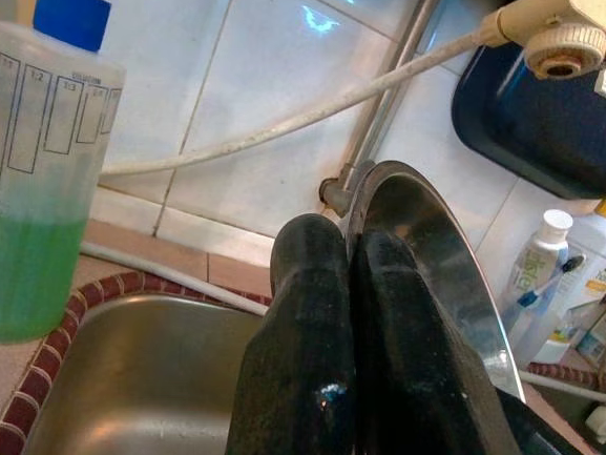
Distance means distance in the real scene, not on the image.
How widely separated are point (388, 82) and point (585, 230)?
1.130ft

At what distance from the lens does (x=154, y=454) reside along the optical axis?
0.374 meters

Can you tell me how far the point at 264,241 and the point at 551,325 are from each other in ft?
1.168

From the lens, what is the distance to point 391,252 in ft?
0.278

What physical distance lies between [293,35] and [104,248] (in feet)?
0.832

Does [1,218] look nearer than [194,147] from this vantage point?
Yes

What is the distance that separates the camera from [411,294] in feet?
0.227

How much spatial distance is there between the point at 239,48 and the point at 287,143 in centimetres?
9.7

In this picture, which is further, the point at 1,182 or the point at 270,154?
the point at 270,154

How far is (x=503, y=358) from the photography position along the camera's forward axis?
0.696 ft

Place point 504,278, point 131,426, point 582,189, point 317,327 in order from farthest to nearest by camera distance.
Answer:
point 504,278 > point 582,189 > point 131,426 > point 317,327

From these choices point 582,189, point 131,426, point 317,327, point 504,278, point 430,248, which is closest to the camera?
point 317,327

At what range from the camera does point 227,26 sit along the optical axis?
37.4 centimetres

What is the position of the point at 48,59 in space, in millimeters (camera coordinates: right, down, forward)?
(-118, -78, 198)

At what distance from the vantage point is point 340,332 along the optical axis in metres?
0.061

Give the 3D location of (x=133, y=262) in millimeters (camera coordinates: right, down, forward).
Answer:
(-144, 30, 363)

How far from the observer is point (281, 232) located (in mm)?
101

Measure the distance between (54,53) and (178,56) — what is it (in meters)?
0.185

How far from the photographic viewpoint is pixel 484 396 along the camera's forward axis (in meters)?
0.059

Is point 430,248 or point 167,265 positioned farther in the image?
point 167,265

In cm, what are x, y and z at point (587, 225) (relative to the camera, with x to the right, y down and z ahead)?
(34.6, -0.2, 50.2)

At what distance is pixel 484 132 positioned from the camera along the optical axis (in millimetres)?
444

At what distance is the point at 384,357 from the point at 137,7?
15.05 inches
